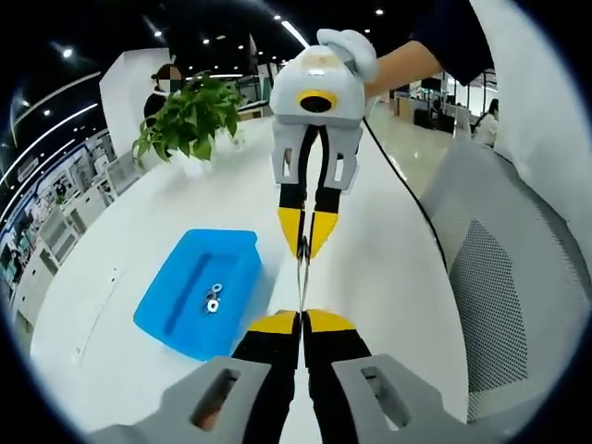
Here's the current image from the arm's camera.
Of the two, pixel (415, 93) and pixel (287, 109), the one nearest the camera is pixel (287, 109).
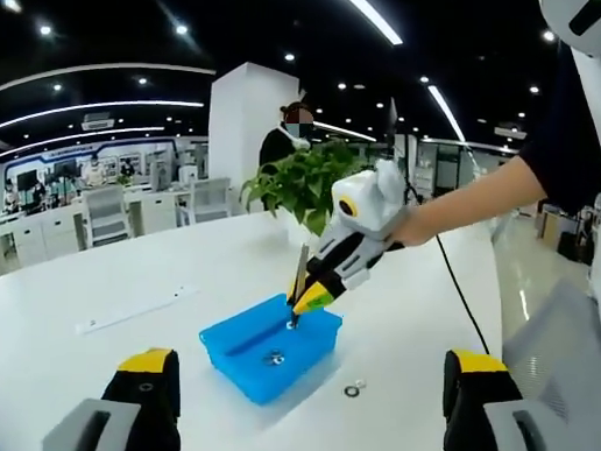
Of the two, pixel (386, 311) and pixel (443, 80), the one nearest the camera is pixel (386, 311).
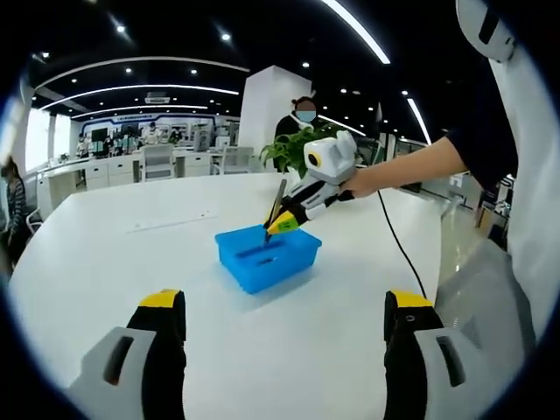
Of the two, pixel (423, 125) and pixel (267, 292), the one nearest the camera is pixel (267, 292).
